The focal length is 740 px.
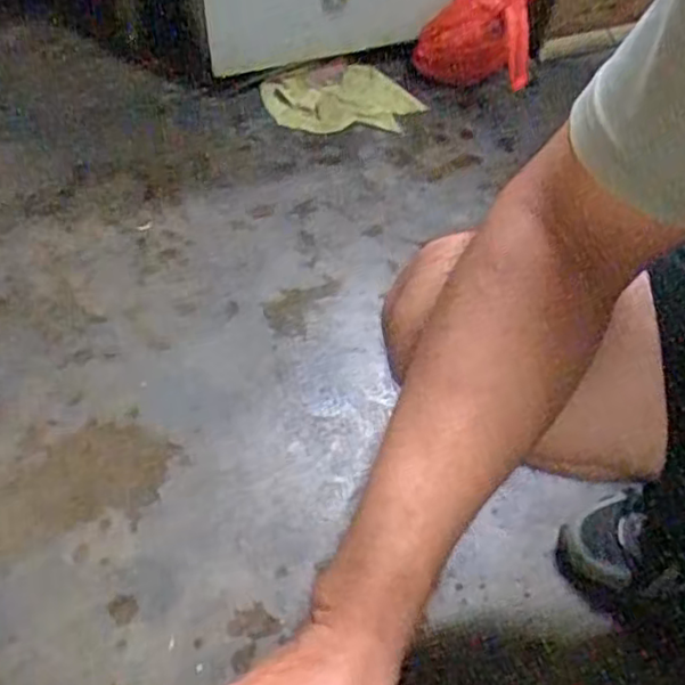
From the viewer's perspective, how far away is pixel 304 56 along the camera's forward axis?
1267 mm

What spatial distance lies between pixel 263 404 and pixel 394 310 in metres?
0.410

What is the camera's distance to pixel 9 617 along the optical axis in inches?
27.42

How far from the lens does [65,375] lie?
2.894ft

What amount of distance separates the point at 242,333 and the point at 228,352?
0.111ft

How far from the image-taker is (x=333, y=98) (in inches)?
49.10

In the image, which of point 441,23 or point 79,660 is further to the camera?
point 441,23

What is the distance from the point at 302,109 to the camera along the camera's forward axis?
1.238 m

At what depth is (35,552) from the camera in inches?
29.01

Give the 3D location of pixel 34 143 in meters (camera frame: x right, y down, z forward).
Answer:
(-0.509, -0.330, 1.214)

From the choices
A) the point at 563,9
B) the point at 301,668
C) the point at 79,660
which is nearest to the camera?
the point at 301,668

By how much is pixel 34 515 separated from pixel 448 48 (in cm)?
96.1

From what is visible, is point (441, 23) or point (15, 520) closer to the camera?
point (15, 520)

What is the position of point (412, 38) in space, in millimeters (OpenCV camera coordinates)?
(124, -543, 1323)

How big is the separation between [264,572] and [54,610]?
7.93 inches

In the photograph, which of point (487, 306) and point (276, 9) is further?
point (276, 9)

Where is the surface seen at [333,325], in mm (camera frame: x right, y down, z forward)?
(-12, -22, 944)

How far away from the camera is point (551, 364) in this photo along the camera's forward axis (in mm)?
380

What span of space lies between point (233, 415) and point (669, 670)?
0.499 m

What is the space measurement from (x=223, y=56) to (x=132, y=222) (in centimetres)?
35.5

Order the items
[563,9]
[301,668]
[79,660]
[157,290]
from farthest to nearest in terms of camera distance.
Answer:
1. [563,9]
2. [157,290]
3. [79,660]
4. [301,668]

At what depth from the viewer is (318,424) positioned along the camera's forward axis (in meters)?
0.836

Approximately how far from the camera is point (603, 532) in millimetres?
729
